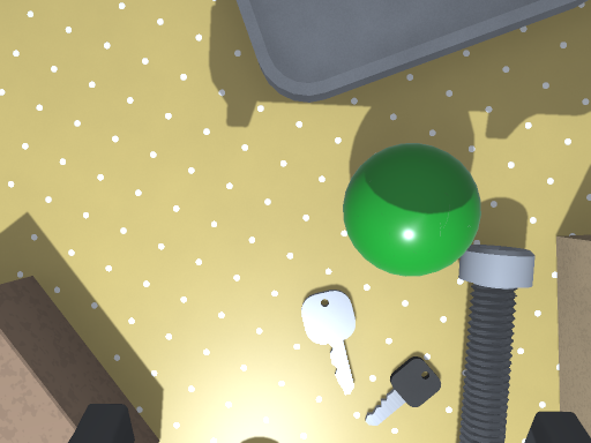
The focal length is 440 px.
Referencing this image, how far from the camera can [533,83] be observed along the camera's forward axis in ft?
0.69

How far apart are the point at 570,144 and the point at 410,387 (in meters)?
0.14

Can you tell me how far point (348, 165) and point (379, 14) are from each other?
73mm

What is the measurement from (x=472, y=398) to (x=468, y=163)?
0.363 feet

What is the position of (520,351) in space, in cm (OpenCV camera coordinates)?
(11.2, 6.5, 21.8)

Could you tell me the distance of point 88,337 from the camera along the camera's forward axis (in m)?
0.22

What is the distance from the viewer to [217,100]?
0.711ft

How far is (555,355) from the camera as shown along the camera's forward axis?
21.7 cm

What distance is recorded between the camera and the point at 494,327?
194 mm

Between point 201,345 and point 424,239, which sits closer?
point 424,239

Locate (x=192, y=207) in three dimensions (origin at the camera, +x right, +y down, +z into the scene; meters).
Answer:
(-0.052, -0.007, 0.220)

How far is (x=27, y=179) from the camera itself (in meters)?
0.22

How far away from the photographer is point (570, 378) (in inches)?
8.15

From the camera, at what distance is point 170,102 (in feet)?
0.71

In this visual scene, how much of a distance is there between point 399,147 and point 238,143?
0.269 ft
